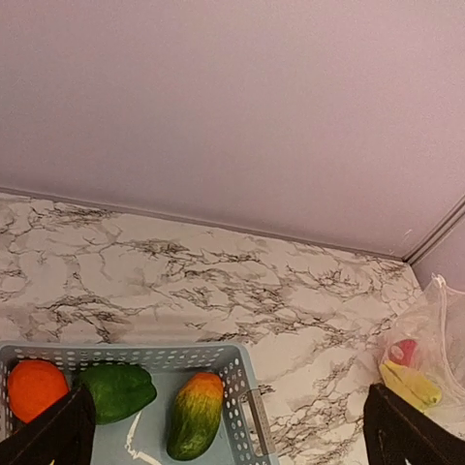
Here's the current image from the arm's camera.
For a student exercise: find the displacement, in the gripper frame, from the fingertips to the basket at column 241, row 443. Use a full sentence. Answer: The basket at column 241, row 443 is 1.9 centimeters right, 28.8 centimeters down and 15.1 centimeters forward.
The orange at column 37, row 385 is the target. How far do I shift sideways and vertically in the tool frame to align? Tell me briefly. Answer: The gripper should go 19.1 centimeters left and 16.0 centimeters down.
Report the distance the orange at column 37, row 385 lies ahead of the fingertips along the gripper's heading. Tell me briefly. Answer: 12.2 centimeters more.
